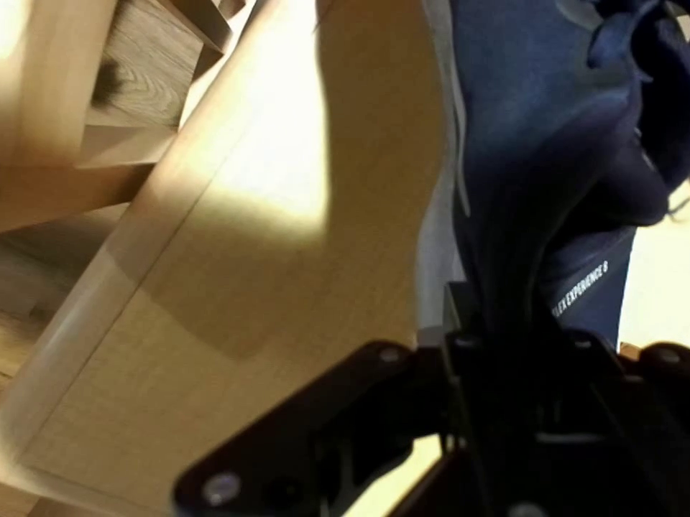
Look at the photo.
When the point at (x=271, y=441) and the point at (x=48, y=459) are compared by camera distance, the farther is the point at (x=48, y=459).
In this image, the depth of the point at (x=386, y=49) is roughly 11.0 inches.
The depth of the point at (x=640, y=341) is 15.0 inches.
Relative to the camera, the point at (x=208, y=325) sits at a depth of 12.1 inches.
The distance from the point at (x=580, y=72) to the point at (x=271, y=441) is 3.9 inches.
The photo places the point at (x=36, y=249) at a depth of 43.8 inches.
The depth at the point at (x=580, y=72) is 4.4 inches.
